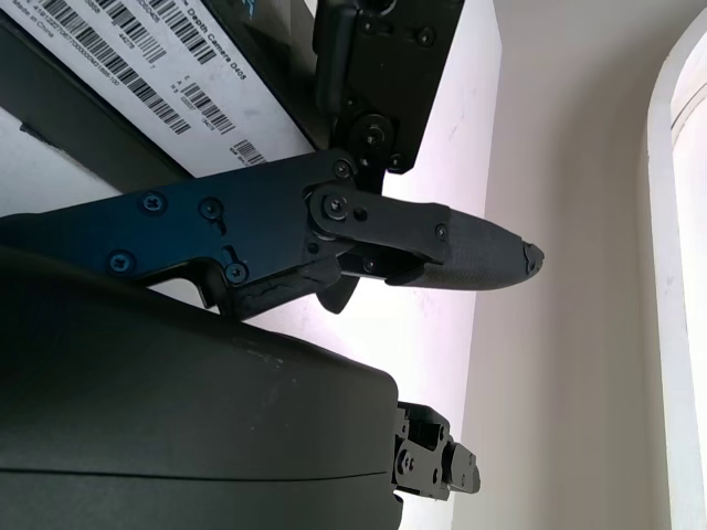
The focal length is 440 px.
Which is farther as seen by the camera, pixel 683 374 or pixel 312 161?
pixel 683 374

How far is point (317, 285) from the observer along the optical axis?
88 millimetres

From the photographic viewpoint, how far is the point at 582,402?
599 millimetres

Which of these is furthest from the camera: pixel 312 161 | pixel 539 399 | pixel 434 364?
pixel 539 399

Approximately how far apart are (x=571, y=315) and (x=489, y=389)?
16.0 centimetres

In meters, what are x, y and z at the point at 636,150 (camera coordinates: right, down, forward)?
(0.396, -0.167, 0.622)

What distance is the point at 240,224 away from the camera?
7.9cm

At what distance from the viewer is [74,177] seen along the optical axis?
140mm

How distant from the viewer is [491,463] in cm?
62.7

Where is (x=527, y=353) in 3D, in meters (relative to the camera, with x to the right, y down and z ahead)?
(0.242, 0.129, 0.637)

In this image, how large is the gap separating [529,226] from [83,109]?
0.65m

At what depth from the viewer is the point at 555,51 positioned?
685mm

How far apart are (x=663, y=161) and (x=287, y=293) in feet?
2.02

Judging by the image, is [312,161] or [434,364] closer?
[312,161]

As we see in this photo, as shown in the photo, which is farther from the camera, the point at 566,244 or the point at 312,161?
the point at 566,244

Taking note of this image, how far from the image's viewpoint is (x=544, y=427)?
61.1 centimetres

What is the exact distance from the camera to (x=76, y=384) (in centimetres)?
5.0

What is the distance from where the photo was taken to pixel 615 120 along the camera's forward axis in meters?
0.64

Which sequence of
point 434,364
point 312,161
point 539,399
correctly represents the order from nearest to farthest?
point 312,161
point 434,364
point 539,399

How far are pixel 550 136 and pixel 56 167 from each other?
68.9 centimetres

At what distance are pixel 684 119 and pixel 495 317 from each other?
14.90 inches

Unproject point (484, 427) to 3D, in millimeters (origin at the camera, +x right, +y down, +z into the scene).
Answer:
(179, 239, 638)

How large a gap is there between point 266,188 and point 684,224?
0.67 meters
